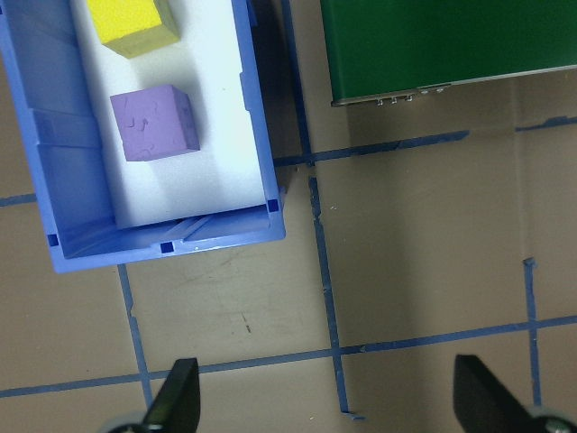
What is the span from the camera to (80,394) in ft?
1.64

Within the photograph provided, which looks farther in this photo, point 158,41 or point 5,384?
point 5,384

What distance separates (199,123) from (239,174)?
66 millimetres

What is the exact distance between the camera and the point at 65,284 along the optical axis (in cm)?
48.0

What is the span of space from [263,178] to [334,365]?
0.25 metres

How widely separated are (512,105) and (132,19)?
0.38 m

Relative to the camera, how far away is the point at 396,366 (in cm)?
47.7

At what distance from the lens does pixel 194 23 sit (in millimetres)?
418

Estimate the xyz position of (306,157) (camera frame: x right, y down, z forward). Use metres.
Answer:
(0.016, -0.064, 0.448)

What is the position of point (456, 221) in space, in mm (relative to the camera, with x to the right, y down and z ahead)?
(178, 5, 451)

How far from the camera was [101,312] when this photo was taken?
0.48 meters

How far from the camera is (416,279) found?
18.18 inches

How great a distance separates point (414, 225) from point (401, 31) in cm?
19.7

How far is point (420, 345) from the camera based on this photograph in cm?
47.2

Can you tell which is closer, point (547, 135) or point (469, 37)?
point (469, 37)

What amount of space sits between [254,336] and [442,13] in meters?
0.38

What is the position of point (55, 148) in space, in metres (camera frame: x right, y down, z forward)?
(-0.209, -0.060, 0.367)

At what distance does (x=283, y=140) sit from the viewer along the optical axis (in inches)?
17.58

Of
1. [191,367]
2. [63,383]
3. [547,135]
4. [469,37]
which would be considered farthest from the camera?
[63,383]

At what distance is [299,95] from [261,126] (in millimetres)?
108

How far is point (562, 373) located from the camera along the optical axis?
1.541ft

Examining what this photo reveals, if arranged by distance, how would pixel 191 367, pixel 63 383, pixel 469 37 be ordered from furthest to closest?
pixel 63 383
pixel 469 37
pixel 191 367

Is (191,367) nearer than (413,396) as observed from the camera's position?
Yes
